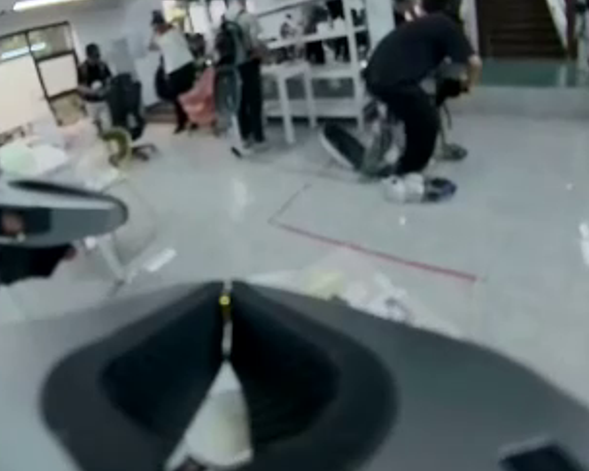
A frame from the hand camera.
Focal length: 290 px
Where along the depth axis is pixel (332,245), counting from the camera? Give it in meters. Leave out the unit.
1.636
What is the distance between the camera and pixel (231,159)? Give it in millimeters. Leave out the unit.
2777
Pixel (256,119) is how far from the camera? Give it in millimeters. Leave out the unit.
2691
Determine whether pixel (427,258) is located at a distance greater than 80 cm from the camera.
yes
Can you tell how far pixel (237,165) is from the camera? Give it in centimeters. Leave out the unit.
266.2
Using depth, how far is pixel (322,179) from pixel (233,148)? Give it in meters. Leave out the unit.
1.193
